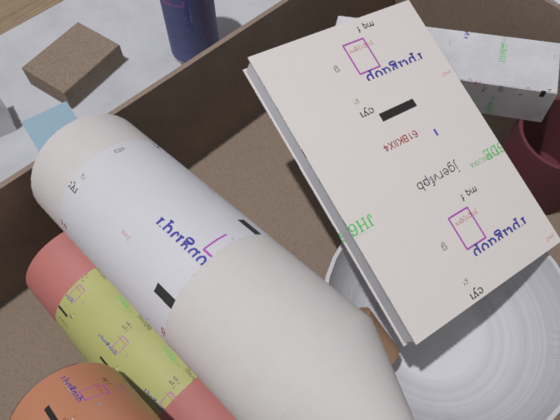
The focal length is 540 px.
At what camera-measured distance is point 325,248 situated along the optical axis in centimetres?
48.1

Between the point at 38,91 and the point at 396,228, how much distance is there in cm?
41.2

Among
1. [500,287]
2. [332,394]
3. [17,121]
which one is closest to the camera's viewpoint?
[332,394]

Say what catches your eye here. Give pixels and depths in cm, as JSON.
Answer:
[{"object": "box", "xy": [74, 64], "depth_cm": 55.4}, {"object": "book", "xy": [402, 166], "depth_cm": 38.3}]

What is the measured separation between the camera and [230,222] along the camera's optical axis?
0.312 m

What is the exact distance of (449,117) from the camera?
1.337ft

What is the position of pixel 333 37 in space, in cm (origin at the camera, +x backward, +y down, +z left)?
(-39.9, -12.8, -4.0)

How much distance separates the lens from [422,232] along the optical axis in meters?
0.371

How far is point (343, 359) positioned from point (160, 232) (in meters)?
0.124

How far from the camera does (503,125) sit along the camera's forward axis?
55.0cm

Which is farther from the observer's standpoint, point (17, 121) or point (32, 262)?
point (17, 121)

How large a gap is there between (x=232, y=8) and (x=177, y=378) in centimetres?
44.5

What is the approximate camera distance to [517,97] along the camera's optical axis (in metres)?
0.434

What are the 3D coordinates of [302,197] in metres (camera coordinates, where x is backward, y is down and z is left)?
(-0.506, -0.011, -0.021)

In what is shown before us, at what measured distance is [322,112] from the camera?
37.7cm

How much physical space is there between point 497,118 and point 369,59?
22.1cm

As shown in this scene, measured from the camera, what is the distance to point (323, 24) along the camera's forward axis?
53.4cm

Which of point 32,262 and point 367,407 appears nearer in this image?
point 367,407
